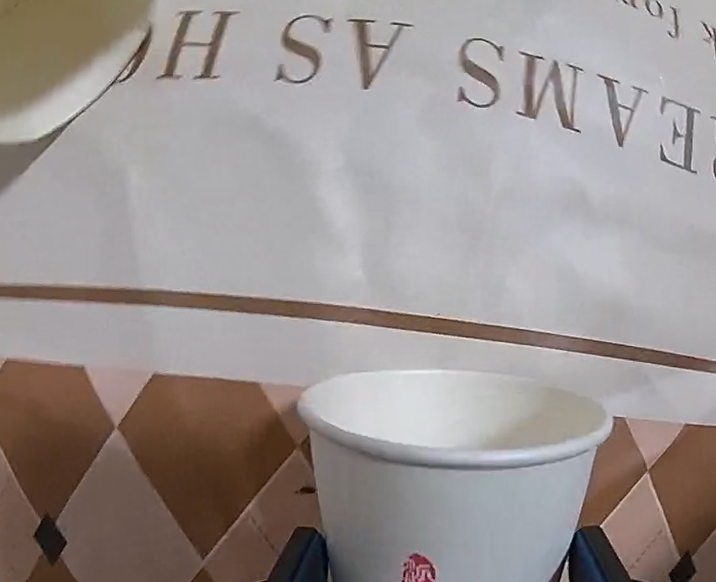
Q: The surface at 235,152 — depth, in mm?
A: 157
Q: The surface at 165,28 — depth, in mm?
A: 160
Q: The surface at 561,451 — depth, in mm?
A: 81
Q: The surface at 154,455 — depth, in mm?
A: 149
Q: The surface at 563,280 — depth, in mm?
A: 157
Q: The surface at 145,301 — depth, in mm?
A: 153
